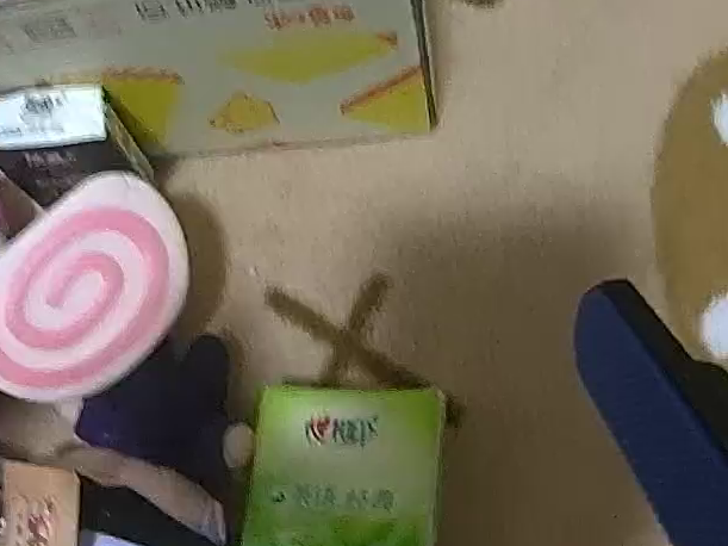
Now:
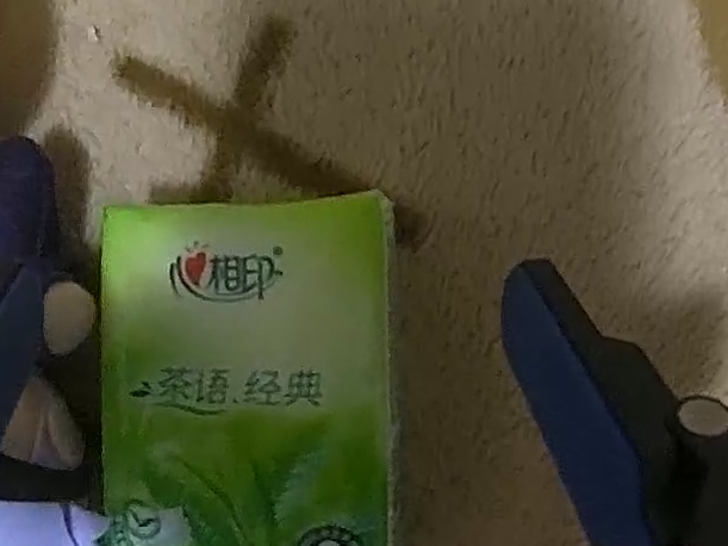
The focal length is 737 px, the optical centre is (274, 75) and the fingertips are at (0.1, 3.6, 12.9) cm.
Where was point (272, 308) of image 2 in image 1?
[367, 453]
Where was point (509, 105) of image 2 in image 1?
[528, 337]
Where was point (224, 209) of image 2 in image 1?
[339, 392]
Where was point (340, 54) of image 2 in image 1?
[420, 301]
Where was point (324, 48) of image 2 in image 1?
[410, 296]
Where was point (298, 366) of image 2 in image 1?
[380, 487]
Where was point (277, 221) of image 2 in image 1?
[373, 401]
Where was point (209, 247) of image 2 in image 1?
[331, 413]
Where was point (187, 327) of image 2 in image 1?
[312, 460]
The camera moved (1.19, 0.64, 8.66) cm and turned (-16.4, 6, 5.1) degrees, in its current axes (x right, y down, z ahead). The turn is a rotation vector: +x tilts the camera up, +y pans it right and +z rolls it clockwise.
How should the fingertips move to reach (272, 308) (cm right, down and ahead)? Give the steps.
Same point in image 1: (367, 453)
Lens distortion: too large to triangulate
Estimated depth: about 11.9 cm
Right of the camera = (x - centre x) * depth / focal length = (272 - 274) * 11.9 / 737 = 0.0 cm
Down from the camera = (y - centre y) * depth / focal length = (308 - 75) * 11.9 / 737 = 3.8 cm
From the fingertips = (right, down, depth) - fingertips = (0.0, 3.8, 11.9) - (0.1, 3.6, 12.9) = (-0.1, 0.2, -1.0) cm
Is that point where the fingertips would close? yes
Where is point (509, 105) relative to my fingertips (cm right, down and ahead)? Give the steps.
Same point in image 1: (528, 337)
Lens distortion: too large to triangulate
Estimated depth: about 15.0 cm
Right of the camera: about 5.0 cm
Down from the camera: about 0.6 cm
From the fingertips = (right, down, depth) - fingertips = (5.0, 0.6, 15.0) - (0.1, 3.6, 12.9) = (4.9, -3.0, 2.1) cm
Is that point where the fingertips would close? no
